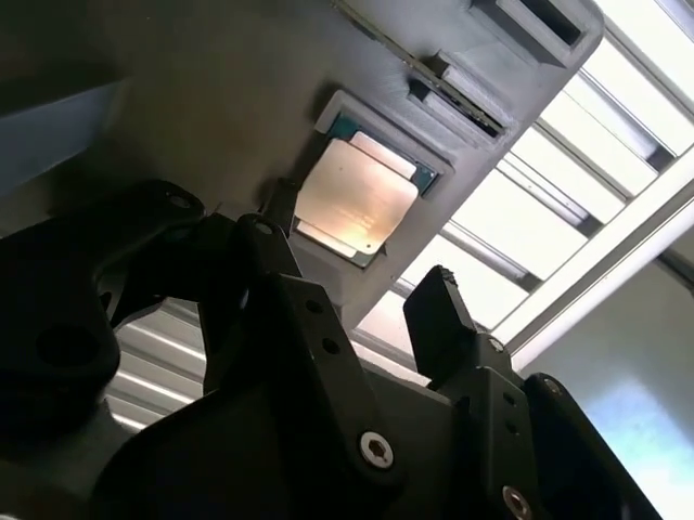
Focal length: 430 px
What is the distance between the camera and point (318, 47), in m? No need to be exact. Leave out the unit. 0.16
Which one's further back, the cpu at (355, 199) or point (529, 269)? point (529, 269)
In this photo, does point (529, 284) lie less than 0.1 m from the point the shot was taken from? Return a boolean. False
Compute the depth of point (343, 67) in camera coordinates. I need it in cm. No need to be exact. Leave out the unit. 16
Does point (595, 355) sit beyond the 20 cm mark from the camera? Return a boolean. True
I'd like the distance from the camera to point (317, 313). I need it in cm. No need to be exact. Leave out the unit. 9
